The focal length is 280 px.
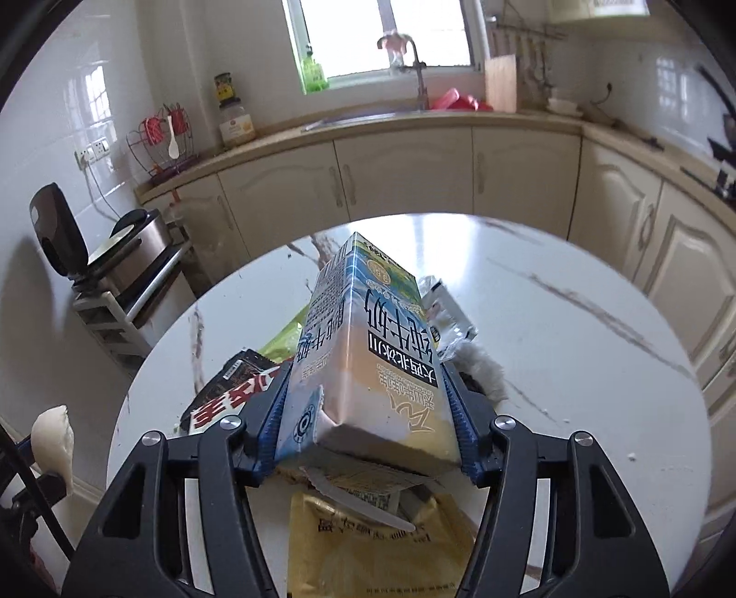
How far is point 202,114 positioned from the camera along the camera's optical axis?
95.2cm

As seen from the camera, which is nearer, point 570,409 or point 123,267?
point 570,409

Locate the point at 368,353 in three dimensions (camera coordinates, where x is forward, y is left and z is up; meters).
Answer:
(0.087, -0.001, -0.017)

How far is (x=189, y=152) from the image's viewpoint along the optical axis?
0.987 m

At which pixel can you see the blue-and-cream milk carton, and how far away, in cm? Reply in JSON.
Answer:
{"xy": [368, 359], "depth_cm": 8.6}

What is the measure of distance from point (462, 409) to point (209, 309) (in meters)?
0.300

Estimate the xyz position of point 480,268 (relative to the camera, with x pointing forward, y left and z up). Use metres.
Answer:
(0.270, -0.116, 0.031)

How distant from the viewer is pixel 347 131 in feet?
2.388

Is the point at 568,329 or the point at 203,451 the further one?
the point at 568,329

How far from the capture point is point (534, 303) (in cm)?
22.1

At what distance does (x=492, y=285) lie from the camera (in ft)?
0.814

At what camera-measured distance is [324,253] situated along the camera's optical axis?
34.0 centimetres

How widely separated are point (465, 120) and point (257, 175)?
0.666 meters

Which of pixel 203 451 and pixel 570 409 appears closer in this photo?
pixel 203 451

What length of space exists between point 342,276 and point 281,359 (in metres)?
0.132

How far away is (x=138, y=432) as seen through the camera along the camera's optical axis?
7.05 inches

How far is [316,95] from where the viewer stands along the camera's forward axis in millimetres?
1073

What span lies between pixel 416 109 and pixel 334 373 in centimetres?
135.2
